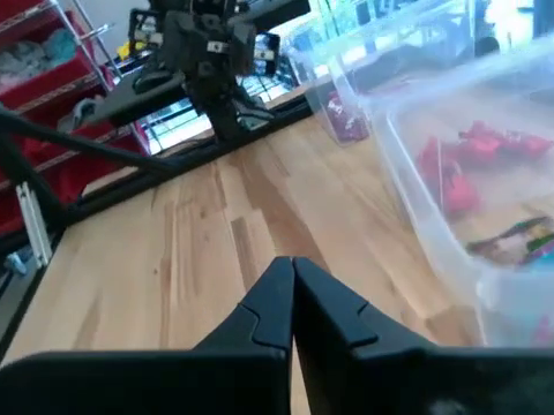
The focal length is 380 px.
The z-distance from the camera to the surface at (485,198) is 381 mm.
Measured from the camera, the surface at (549,242) is 315 mm away.
The distance from the surface at (485,198) to the surface at (549,242) is 78 mm.
Of the surface at (259,289) and the surface at (418,254), the camera is closer to the surface at (259,289).
Along the camera's viewing axis, the surface at (284,51) is 505 mm out.
The actual distance between the surface at (315,143) and the surface at (259,289) is close to 548 mm.
Straight-line distance, the surface at (238,279) to the surface at (284,51): 309 mm.
